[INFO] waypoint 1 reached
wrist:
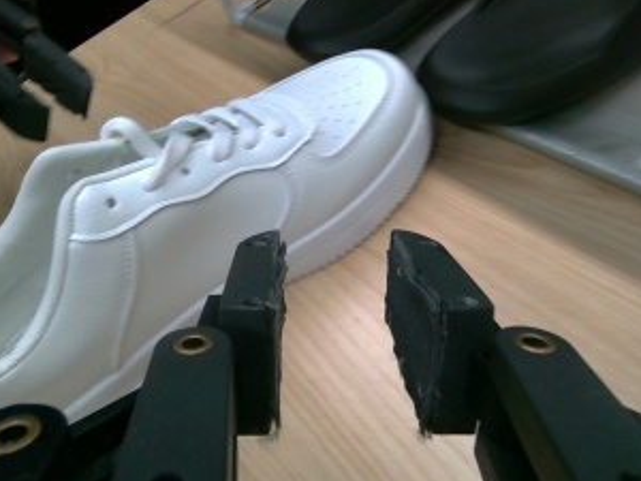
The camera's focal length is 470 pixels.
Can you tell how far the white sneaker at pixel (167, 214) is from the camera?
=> That's 0.174m.
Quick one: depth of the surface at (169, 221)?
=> 0.175m or so.
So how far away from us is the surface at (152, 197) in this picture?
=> 0.171m or so.
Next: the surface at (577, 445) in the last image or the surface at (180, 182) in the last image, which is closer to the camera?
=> Going with the surface at (577, 445) in the last image.
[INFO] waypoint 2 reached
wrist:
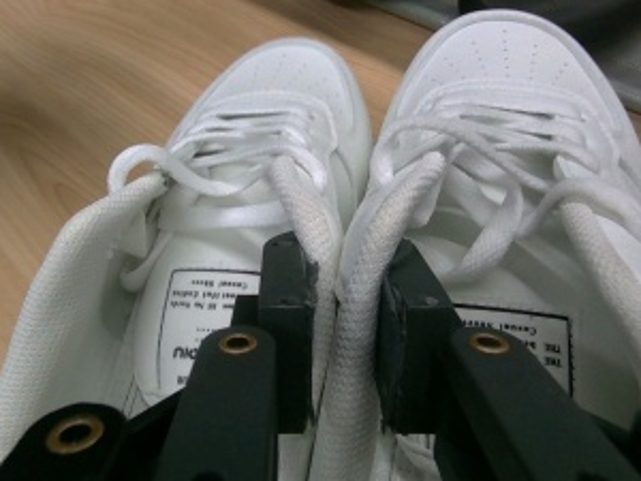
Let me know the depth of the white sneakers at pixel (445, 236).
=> I'd estimate 0.146m.
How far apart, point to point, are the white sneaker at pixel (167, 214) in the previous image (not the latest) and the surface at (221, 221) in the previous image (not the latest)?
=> Straight line: 0.024m.
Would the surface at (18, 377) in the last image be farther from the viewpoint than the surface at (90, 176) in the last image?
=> No.
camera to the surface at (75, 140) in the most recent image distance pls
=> Estimated at 0.293m.
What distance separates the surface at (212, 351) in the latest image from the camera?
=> Depth: 0.071m.
